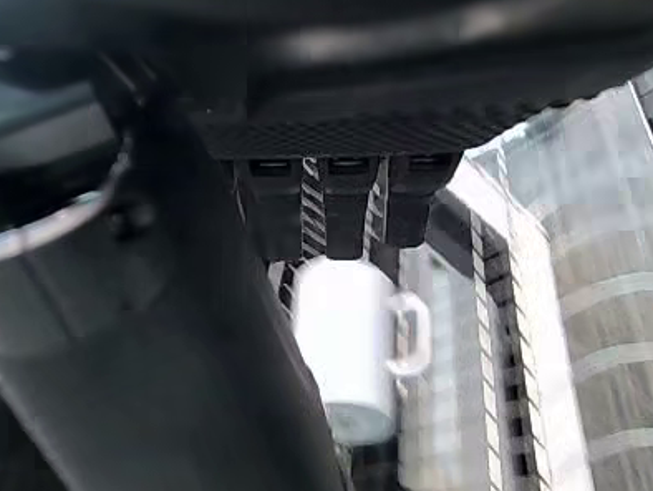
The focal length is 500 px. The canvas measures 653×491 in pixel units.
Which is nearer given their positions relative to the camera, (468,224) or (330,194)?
(330,194)

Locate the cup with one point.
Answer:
(347, 337)

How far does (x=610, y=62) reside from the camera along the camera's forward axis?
0.05 m

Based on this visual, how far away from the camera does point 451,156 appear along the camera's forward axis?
116 millimetres

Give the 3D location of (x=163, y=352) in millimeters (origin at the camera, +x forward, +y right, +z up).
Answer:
(50, -17, -11)

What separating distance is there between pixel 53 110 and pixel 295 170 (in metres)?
0.07

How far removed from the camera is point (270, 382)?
0.193 ft

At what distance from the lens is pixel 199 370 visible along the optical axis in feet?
0.17

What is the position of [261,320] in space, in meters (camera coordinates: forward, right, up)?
(0.059, -0.008, -0.009)

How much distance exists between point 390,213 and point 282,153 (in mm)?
76

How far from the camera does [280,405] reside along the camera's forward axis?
0.06 m

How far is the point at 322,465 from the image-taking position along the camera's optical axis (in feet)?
0.22

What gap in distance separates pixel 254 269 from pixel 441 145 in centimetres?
3.8

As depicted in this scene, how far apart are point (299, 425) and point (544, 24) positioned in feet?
0.17

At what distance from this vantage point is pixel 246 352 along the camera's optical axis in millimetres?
56

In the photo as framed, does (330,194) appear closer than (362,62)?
No

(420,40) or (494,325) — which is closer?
(420,40)

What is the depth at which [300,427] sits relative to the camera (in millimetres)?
63
